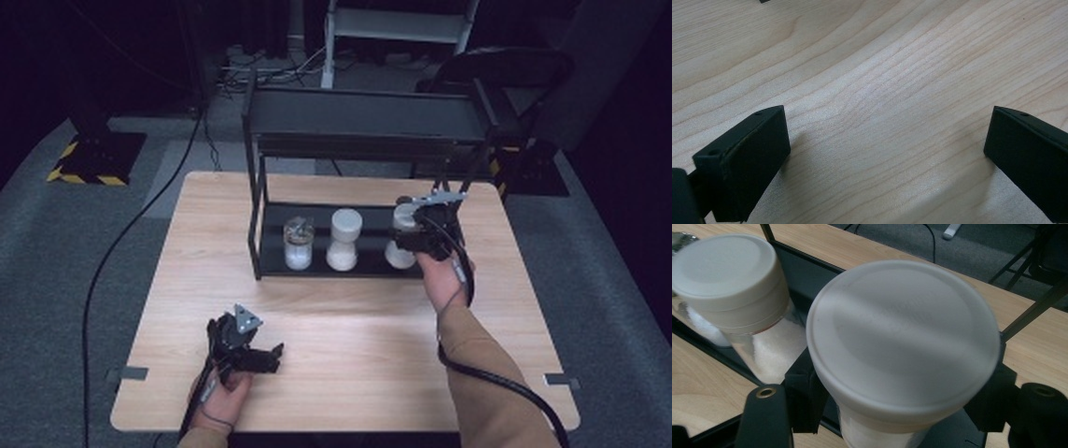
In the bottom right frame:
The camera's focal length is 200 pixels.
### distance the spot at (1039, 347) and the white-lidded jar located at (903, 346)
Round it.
31 centimetres

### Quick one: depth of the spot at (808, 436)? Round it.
20 centimetres

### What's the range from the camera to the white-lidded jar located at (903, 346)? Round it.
6 centimetres

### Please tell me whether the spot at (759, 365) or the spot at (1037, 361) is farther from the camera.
the spot at (1037, 361)

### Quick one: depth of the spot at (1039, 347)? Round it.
28 centimetres

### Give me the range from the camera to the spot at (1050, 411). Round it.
6 centimetres

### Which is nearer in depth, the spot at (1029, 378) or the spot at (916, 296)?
the spot at (916, 296)

